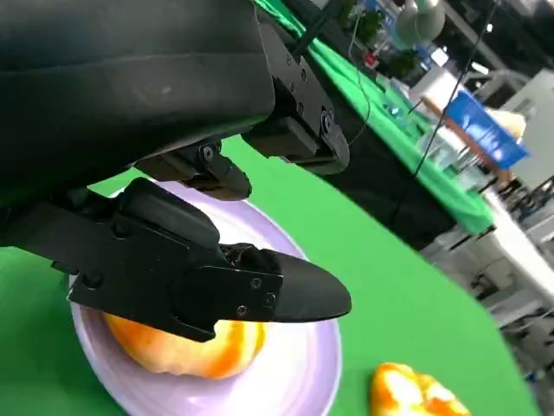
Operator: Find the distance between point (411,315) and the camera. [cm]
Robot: 42.0 cm
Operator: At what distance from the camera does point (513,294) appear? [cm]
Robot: 110.0 cm
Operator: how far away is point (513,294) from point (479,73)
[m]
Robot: 4.601 m
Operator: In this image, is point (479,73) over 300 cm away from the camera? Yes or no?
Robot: yes
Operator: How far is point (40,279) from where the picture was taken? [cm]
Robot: 17.6 cm
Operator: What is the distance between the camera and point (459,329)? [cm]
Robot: 48.4 cm
